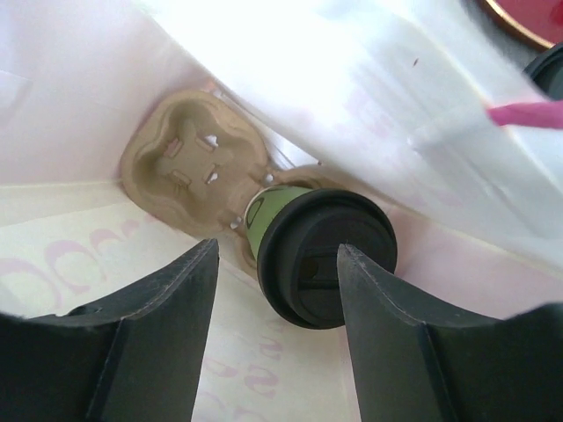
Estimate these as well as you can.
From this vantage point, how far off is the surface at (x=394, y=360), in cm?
~7.5 centimeters
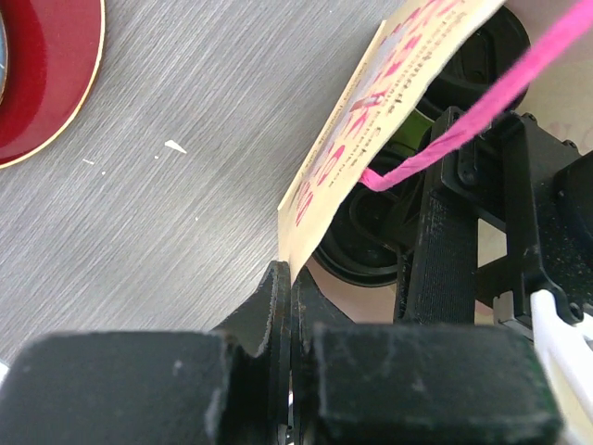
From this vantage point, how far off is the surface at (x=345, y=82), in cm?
~35.6 centimeters
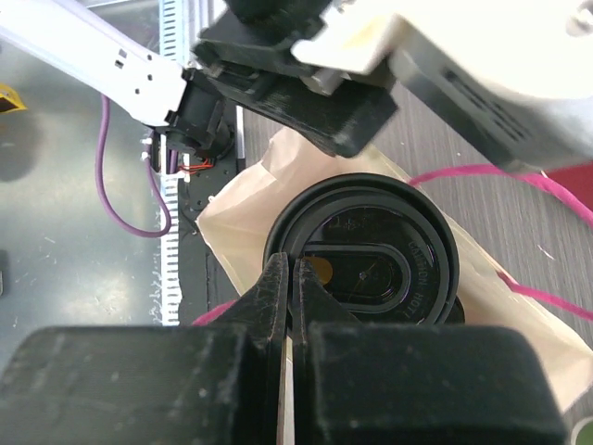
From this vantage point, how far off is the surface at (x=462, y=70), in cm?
~7.3 centimeters
